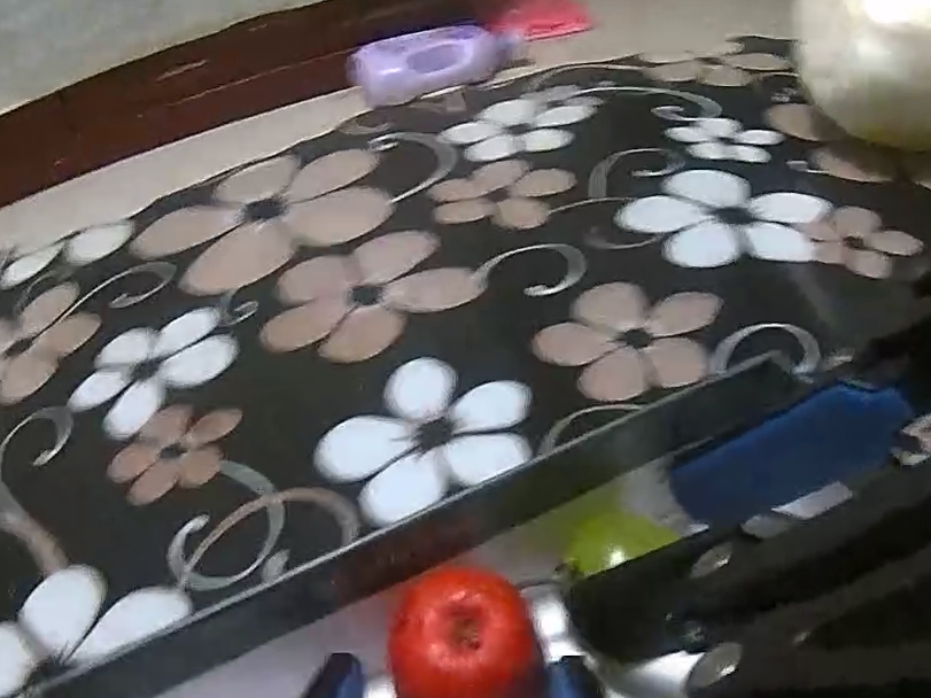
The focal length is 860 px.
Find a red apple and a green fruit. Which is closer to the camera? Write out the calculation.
Red apple: at (462, 638), depth: about 15.4 cm
Green fruit: at (603, 529), depth: about 17.6 cm
Comparison: 15.4 < 17.6
Answer: red apple
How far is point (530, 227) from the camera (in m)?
0.305
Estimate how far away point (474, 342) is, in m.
0.265
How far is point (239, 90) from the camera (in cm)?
148.9
